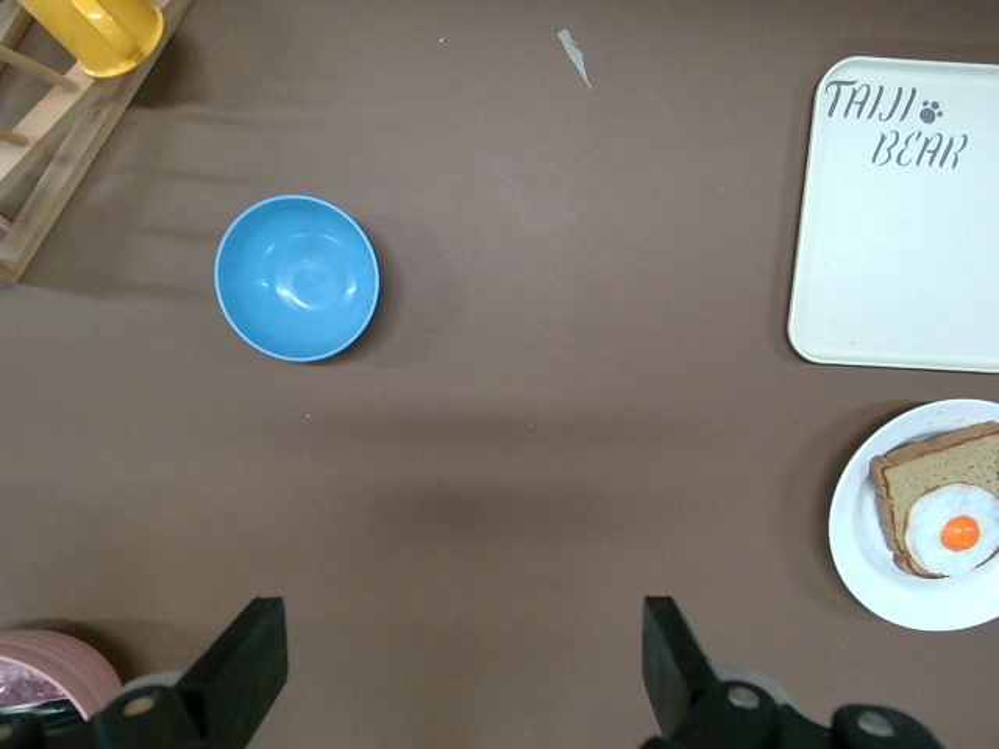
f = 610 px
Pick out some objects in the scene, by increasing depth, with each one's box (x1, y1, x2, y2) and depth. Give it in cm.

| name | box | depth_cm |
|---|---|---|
| wooden rack | [0, 0, 194, 284] | 51.3 |
| blue bowl | [214, 195, 379, 362] | 53.1 |
| bread slice | [871, 421, 999, 577] | 53.4 |
| white plate | [788, 58, 999, 371] | 54.4 |
| fried egg | [904, 484, 999, 576] | 55.0 |
| white plate | [829, 399, 999, 630] | 57.0 |

